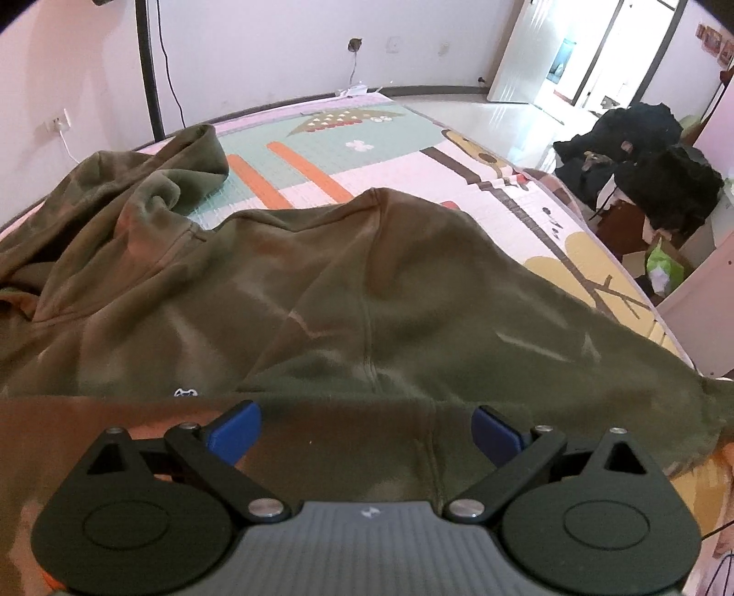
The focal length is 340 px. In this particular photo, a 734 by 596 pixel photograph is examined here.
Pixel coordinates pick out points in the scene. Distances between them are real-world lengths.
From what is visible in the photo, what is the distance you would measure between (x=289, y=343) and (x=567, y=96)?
4060 mm

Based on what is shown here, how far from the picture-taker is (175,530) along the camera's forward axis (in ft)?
0.15

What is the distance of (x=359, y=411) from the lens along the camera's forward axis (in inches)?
6.15

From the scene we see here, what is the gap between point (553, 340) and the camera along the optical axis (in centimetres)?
24.5

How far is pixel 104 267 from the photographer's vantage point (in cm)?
19.4

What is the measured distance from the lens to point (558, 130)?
2.16m

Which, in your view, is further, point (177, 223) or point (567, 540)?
point (177, 223)

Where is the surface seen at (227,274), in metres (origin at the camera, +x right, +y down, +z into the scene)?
(-0.097, -0.033, 0.223)

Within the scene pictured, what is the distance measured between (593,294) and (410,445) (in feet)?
0.94

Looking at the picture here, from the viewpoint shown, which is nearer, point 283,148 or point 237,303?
point 237,303

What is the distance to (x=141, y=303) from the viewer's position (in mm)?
189

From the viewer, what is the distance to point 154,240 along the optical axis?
0.661ft

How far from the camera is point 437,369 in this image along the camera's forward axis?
19.9 cm

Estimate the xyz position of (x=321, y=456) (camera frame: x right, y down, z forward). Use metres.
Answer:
(-0.021, 0.061, 0.147)

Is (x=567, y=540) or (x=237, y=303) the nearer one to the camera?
(x=567, y=540)

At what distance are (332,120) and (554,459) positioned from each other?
512mm

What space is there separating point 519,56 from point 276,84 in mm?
1763
